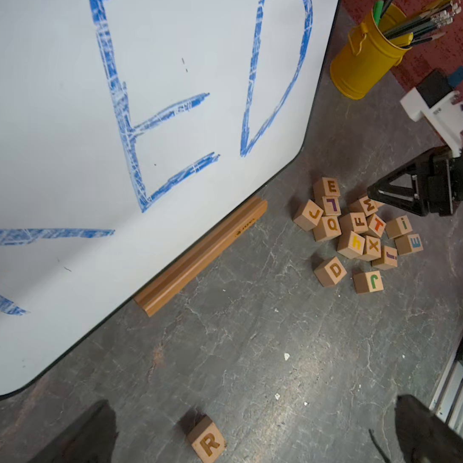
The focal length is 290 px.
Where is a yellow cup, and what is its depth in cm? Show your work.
Position in the image: (369, 54)
Endpoints: (350, 31), (389, 69)
Span in pixels = √((389 − 350)² + (69 − 31)²) = 54 px
Physical span ≈ 9.2 cm
Depth = focal length × physical span ÷ span in pixels = 290 × 9.2 ÷ 54 = 49.4 cm
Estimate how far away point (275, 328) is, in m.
0.40
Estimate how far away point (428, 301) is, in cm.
52.1
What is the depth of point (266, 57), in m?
0.24
